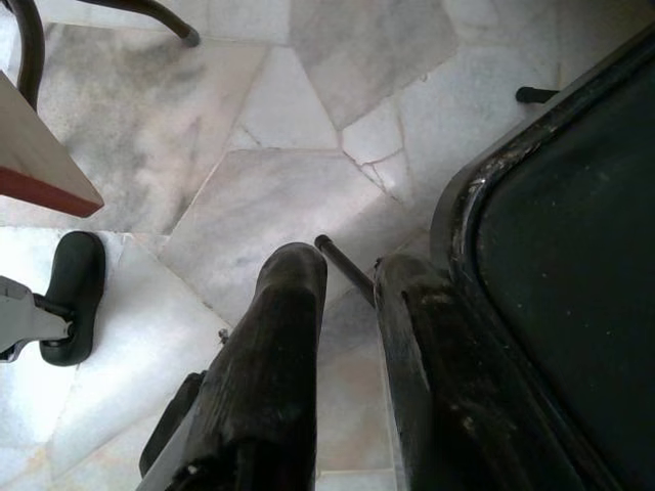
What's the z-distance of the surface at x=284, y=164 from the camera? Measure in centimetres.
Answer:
64.3
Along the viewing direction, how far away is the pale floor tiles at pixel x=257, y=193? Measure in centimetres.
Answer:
64.0
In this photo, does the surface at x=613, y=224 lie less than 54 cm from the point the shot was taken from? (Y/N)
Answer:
Y
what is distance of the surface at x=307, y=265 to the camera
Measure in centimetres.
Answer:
8.8
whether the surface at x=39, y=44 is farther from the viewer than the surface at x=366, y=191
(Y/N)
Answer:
N
